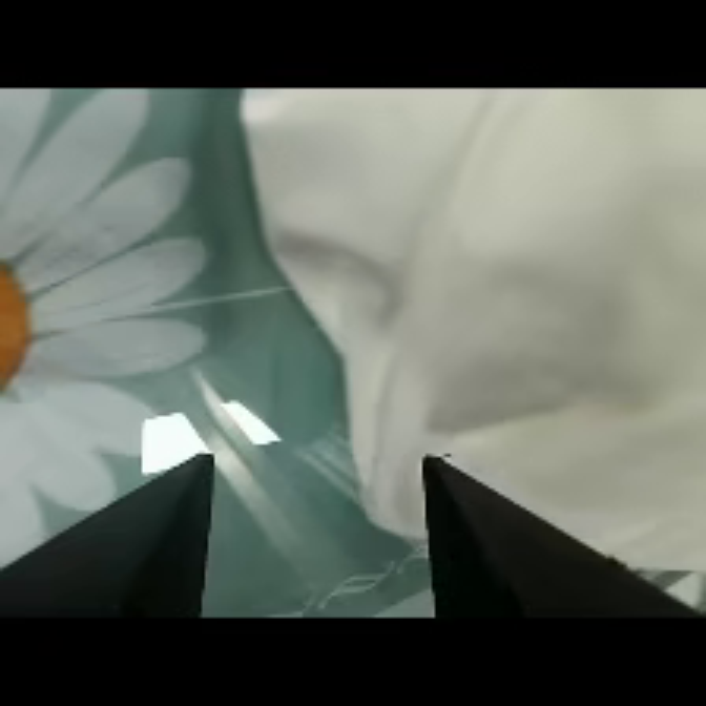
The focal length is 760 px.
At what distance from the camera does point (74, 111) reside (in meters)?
0.151

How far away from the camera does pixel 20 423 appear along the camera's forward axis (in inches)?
6.50

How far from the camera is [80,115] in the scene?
5.97 inches

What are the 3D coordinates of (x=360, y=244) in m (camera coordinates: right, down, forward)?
(0.008, -0.032, 0.202)

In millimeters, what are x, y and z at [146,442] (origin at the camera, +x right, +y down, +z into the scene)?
(-45, 19, 187)

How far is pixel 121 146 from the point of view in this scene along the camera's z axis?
0.520 feet

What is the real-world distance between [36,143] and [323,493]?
0.437 feet

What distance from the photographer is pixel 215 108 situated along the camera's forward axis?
0.553 feet

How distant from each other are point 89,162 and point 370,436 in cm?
11.8

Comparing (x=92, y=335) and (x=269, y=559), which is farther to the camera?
(x=269, y=559)

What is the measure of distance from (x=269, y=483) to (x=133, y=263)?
8.1 cm

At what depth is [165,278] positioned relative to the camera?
0.175m

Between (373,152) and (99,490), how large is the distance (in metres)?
0.109

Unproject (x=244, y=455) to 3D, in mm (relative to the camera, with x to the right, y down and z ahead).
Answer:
(-23, 25, 209)

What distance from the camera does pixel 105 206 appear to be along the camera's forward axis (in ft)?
0.528

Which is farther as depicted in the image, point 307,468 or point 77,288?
point 307,468

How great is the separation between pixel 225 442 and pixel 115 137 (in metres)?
0.084

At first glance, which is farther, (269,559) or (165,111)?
(269,559)

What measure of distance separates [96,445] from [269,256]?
63mm

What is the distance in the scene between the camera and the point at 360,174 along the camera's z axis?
7.63 inches

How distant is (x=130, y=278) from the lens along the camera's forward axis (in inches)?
6.68
